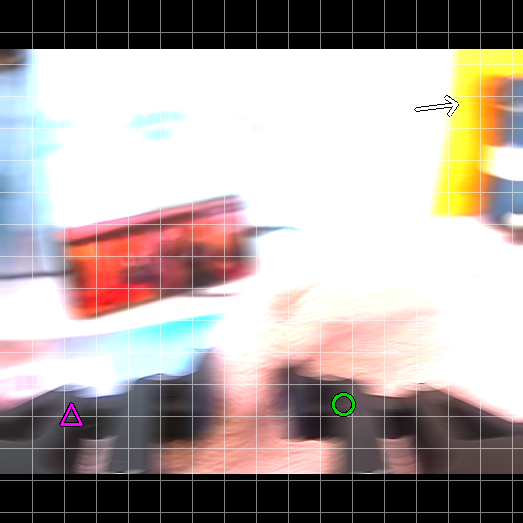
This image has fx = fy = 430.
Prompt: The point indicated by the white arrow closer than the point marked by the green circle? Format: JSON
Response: {"result": false}

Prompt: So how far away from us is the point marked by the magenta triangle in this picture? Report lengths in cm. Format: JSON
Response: {"result_cm": 8.0}

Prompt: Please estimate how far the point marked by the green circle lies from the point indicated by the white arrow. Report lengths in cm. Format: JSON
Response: {"result_cm": 53.6}

